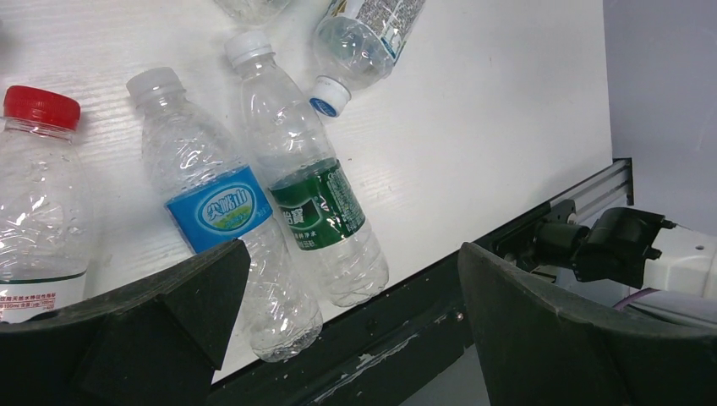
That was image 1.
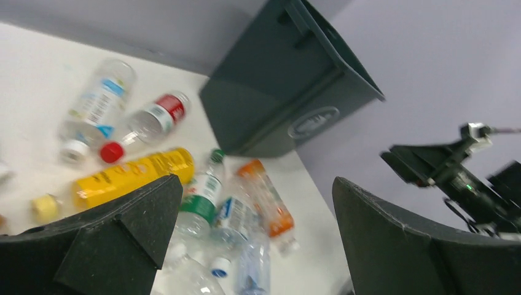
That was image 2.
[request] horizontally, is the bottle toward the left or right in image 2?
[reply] left
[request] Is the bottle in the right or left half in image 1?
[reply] left
